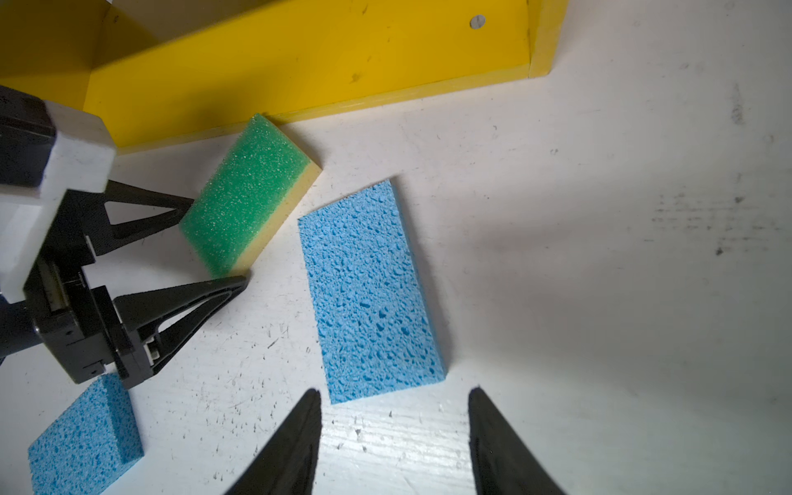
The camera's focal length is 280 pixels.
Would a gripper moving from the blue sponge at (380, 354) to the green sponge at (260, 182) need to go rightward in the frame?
no

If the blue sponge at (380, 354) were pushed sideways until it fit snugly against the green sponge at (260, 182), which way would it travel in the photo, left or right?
left

